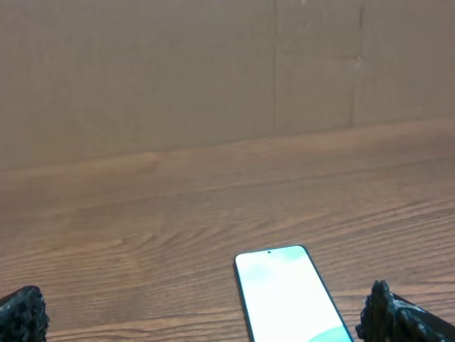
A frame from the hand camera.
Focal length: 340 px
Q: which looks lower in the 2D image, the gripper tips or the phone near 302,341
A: The phone near 302,341 is lower in the 2D image.
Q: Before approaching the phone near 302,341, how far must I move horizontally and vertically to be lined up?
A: Move 7.2 cm right and 14.8 cm down.
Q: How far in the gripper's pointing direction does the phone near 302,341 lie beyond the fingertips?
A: 10.8 cm forward.
